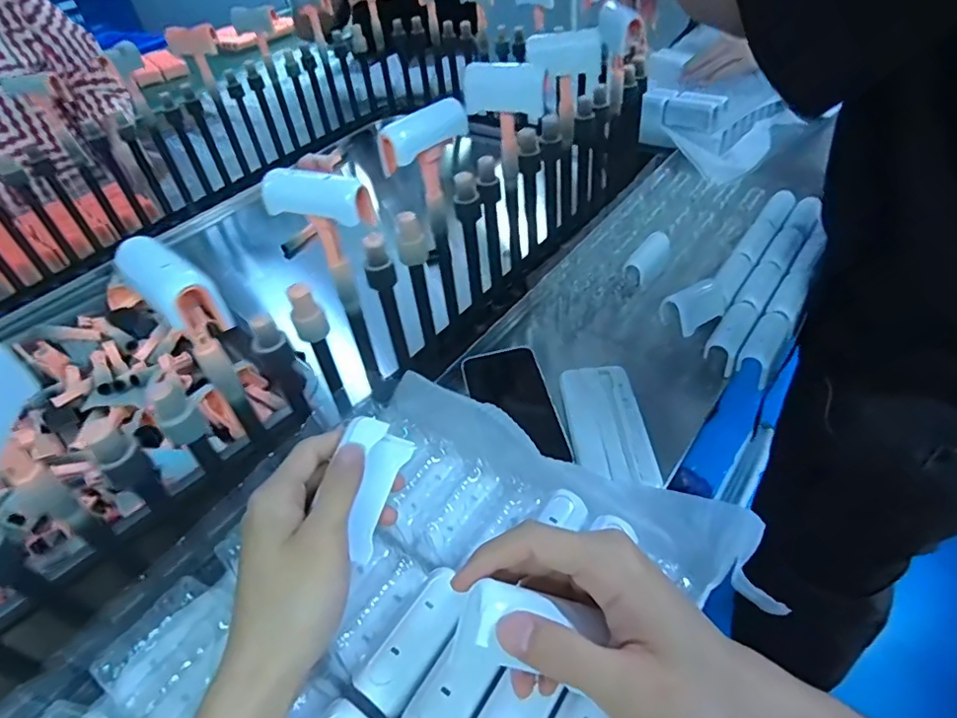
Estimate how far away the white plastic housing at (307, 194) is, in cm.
38.4
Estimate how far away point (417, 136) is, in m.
0.442
